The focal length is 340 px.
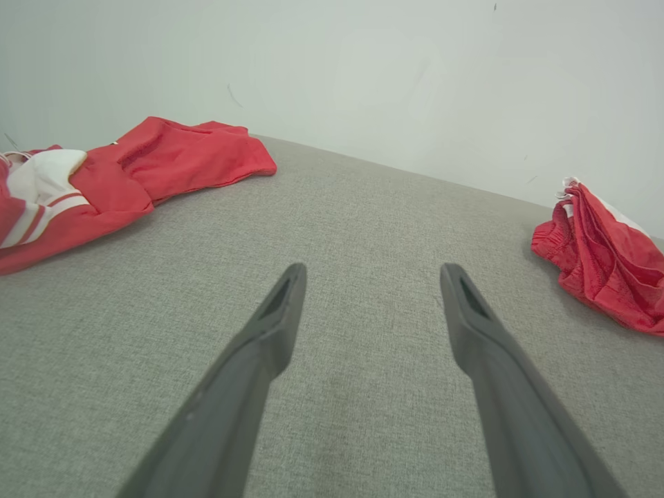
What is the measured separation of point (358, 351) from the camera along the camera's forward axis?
0.676 feet

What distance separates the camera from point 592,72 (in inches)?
18.97

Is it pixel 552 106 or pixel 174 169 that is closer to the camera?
pixel 174 169

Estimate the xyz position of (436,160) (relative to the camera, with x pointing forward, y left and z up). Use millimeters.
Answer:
(592, -189, 163)

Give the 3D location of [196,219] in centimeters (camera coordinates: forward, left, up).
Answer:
(28.7, 11.1, 2.4)

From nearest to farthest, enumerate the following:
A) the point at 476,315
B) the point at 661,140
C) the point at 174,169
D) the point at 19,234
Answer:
the point at 476,315 → the point at 19,234 → the point at 174,169 → the point at 661,140

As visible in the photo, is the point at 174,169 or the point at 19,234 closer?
the point at 19,234

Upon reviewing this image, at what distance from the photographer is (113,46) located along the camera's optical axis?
57.5 centimetres

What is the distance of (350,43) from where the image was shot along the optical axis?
52.1 centimetres

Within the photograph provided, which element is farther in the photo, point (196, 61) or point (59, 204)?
point (196, 61)

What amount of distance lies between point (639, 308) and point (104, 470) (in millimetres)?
363

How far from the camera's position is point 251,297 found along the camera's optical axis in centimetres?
22.9

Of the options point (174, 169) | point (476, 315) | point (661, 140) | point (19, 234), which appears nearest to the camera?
point (476, 315)

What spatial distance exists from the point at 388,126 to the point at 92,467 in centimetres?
56.5

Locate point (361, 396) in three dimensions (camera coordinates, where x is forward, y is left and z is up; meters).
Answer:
(0.186, -0.017, -0.085)

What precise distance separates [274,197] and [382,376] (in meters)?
0.20

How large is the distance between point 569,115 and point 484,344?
2.069 feet

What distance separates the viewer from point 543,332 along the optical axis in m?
0.23

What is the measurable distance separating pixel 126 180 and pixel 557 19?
601 millimetres

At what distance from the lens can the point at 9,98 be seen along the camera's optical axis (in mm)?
644

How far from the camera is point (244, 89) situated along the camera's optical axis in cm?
58.0

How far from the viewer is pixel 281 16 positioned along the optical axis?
1.703ft

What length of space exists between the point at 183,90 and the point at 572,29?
62.9cm
